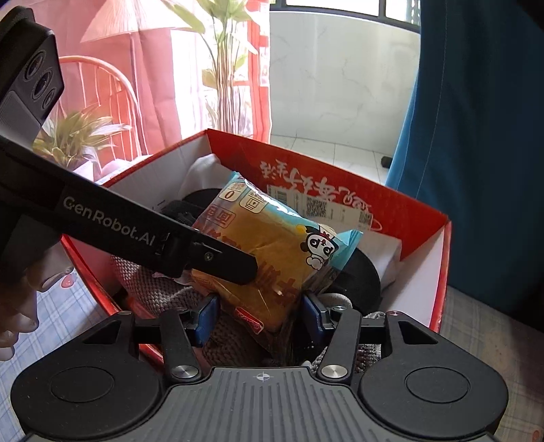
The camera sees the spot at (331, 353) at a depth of 2.6 inches.
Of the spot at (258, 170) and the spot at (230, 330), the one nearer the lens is the spot at (230, 330).
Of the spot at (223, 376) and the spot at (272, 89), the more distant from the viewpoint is the spot at (272, 89).
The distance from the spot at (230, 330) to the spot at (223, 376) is 3.6 inches.
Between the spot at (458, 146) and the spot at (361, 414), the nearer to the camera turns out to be the spot at (361, 414).
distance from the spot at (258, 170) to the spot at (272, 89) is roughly 67.3 inches
